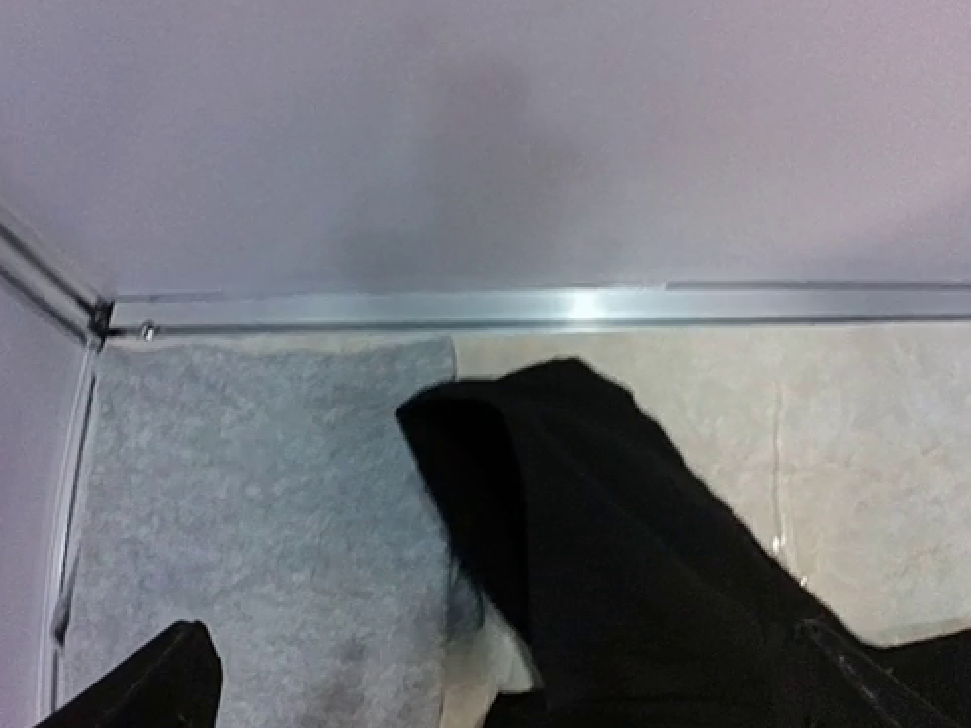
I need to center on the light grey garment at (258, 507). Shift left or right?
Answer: left
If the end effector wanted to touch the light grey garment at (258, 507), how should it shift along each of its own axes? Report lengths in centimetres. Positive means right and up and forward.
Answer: [-12.7, -14.2, 20.1]
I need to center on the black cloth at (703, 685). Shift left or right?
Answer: right
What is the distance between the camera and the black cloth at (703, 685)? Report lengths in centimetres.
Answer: 29.4
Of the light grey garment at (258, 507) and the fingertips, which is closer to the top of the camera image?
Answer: the light grey garment at (258, 507)
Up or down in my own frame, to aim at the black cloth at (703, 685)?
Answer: down
